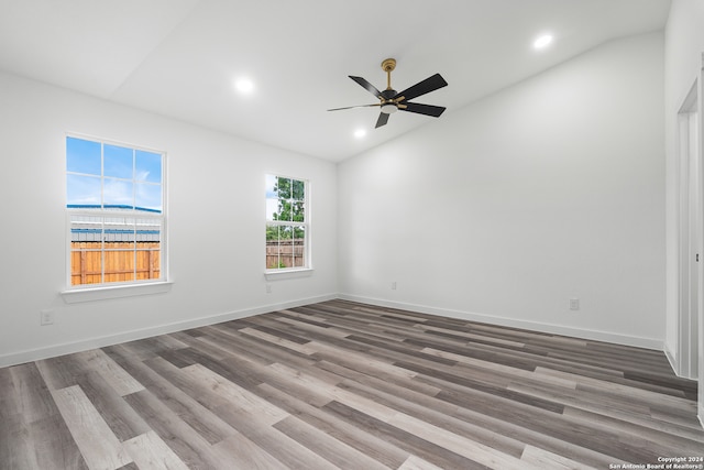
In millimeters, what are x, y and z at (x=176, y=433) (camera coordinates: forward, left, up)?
(1938, 1009, -1139)

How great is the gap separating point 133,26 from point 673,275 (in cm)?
497

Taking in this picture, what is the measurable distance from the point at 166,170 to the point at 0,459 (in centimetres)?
306

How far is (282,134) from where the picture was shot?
192 inches

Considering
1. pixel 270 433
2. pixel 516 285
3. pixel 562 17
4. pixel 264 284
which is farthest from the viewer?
pixel 264 284

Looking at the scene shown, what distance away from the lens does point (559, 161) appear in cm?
390

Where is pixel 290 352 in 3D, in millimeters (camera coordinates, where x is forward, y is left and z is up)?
(3320, 602, -1160)

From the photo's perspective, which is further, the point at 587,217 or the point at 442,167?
the point at 442,167

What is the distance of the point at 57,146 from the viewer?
3.27 m

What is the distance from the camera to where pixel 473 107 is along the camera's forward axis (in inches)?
180

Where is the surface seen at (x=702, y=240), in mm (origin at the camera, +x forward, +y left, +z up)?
(1909, -1985, -31)

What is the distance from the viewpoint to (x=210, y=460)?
5.57 ft

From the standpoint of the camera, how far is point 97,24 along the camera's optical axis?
8.39 ft

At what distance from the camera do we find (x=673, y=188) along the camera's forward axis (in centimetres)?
293

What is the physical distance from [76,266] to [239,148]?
7.84 feet

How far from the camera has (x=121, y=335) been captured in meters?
3.63

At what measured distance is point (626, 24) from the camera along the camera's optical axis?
131 inches

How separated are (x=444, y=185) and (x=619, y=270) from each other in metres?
2.24

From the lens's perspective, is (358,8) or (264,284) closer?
(358,8)

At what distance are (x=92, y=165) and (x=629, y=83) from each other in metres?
5.69

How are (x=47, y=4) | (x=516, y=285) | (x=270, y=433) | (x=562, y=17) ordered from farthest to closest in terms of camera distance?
(x=516, y=285)
(x=562, y=17)
(x=47, y=4)
(x=270, y=433)

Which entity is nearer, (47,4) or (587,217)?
(47,4)

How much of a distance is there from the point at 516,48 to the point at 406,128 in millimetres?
1848
